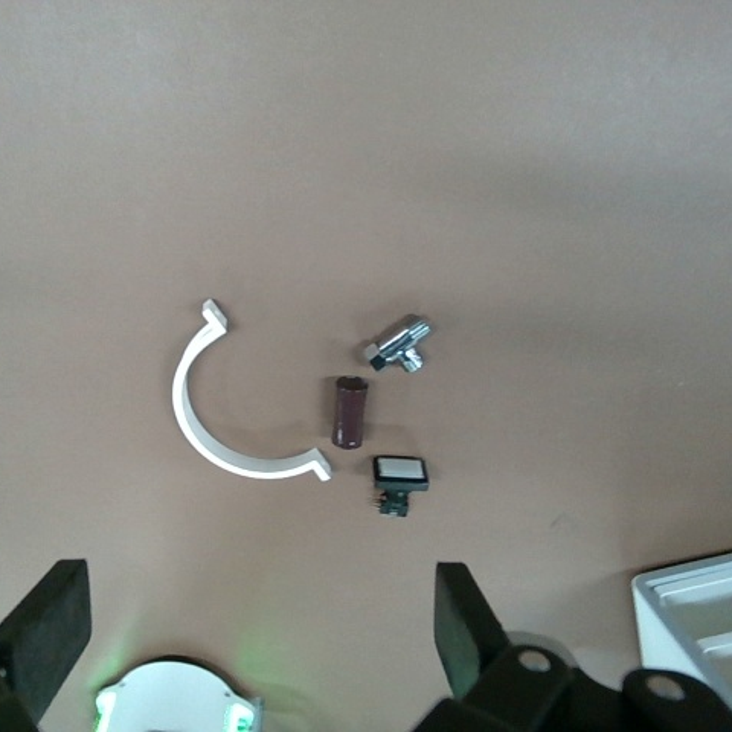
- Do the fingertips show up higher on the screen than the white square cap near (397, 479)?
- no
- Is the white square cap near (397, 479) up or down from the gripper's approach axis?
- down
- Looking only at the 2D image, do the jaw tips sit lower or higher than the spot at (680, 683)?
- higher
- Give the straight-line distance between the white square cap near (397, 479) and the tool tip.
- 0.40m
